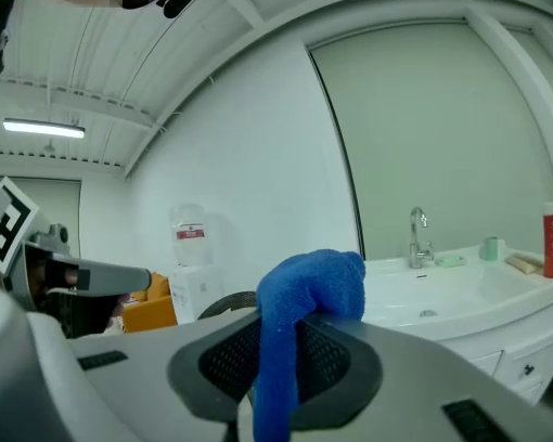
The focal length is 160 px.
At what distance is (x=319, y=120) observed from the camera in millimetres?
869

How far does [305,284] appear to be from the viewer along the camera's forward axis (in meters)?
0.090

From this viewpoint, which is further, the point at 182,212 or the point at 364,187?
the point at 182,212

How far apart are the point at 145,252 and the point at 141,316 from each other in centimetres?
149.7

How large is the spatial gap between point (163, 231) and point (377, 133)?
2.366m

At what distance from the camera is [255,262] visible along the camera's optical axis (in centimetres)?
106.8

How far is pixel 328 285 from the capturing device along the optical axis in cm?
9.1

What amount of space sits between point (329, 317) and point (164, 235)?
2.254 metres

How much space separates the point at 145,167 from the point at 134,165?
808 mm

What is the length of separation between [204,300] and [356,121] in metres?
1.570

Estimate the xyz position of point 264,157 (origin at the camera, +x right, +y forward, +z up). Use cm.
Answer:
(-8.4, 106.0, 42.7)

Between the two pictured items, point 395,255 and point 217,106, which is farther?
point 217,106

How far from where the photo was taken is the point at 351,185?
0.868 m

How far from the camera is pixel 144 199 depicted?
2.264 meters

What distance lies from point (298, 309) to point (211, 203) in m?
1.367

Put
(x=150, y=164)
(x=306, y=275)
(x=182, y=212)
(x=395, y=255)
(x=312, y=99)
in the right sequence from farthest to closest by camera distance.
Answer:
1. (x=150, y=164)
2. (x=182, y=212)
3. (x=312, y=99)
4. (x=395, y=255)
5. (x=306, y=275)

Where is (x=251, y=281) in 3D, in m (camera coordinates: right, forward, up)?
(-0.178, 1.084, -0.418)

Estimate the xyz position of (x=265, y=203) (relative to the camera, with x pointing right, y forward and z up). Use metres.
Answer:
(-0.073, 1.041, 0.115)

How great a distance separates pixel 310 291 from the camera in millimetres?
89

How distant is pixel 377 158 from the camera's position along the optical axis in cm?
82.4

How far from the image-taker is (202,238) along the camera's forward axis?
1169 mm

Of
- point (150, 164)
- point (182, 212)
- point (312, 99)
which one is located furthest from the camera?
point (150, 164)
